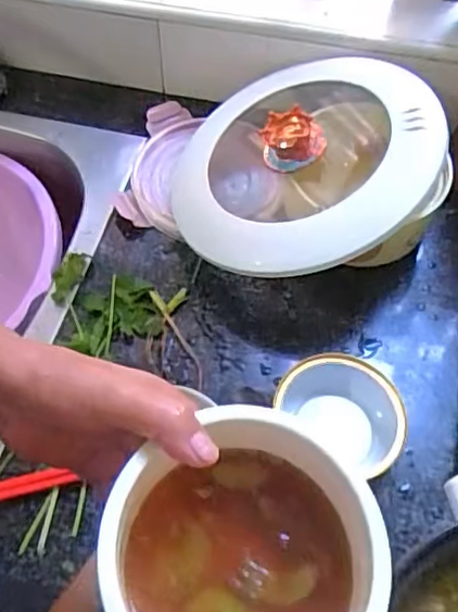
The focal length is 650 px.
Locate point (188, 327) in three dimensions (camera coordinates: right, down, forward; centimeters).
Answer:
(-3.7, 1.9, 59.2)

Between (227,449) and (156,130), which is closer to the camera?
(227,449)

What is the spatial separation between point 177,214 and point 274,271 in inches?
5.19

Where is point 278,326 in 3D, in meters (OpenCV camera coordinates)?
(0.044, 0.017, 0.593)

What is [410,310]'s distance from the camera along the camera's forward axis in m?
0.605

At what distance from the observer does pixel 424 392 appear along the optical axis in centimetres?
56.3

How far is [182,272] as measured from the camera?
0.616m

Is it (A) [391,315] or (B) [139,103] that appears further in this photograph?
(B) [139,103]

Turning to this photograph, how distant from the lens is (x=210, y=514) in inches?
13.96

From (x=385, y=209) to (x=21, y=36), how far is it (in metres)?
0.496

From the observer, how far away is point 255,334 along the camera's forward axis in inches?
23.26

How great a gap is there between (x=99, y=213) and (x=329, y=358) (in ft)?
0.899

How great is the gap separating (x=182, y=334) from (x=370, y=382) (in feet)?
0.558

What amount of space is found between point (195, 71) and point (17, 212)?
29.4 centimetres

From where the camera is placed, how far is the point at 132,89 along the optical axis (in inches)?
29.70

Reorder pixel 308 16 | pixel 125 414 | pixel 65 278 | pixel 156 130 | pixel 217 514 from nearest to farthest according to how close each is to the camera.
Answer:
pixel 125 414
pixel 217 514
pixel 65 278
pixel 308 16
pixel 156 130

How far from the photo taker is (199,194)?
0.624 metres

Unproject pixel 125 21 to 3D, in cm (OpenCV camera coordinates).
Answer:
(-11.3, -30.9, 67.7)

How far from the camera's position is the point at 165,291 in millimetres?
604

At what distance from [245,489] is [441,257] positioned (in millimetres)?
359

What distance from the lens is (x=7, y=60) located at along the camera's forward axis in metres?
0.765

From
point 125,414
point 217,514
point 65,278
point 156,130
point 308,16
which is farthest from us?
point 156,130

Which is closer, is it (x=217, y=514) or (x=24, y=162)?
(x=217, y=514)
